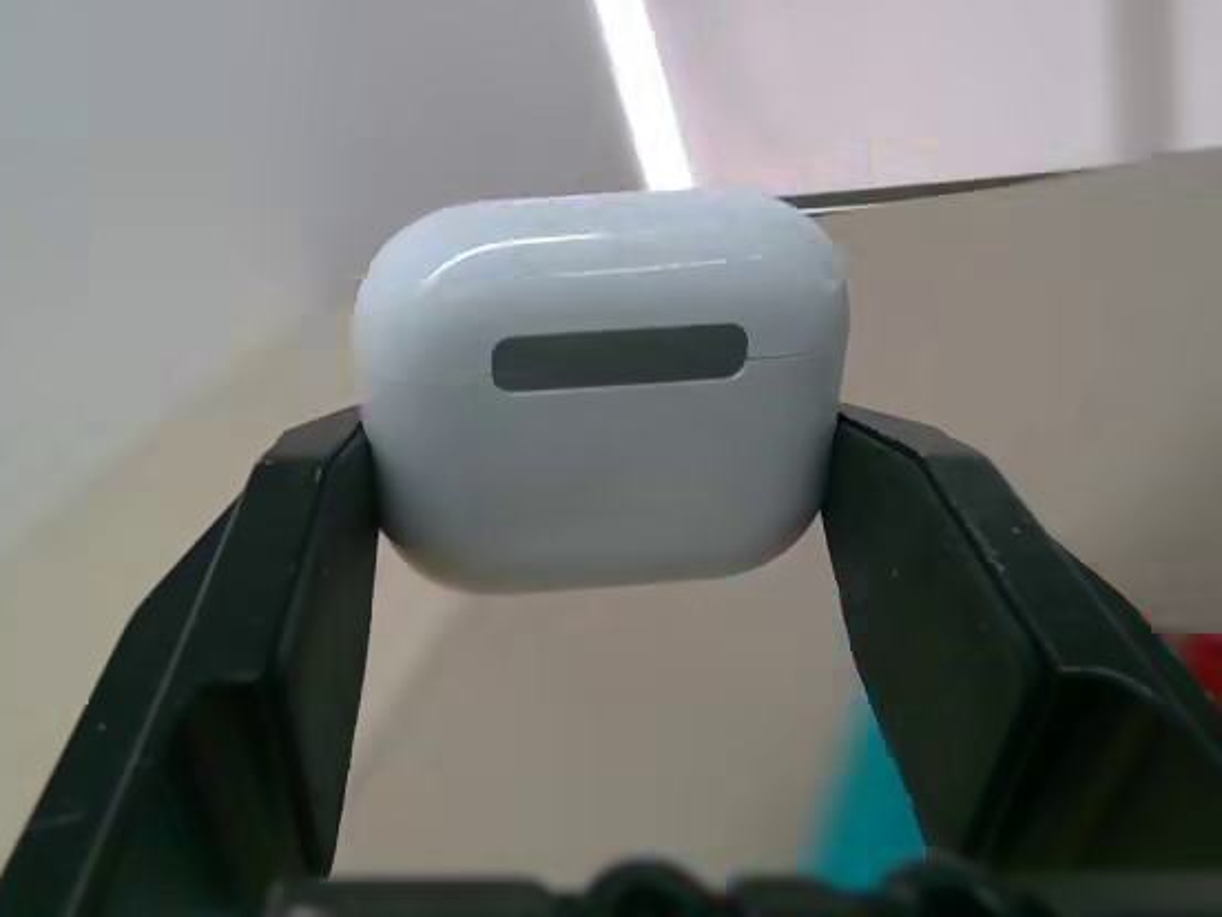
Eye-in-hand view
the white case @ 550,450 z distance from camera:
8.6 cm
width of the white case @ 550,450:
4.7 cm
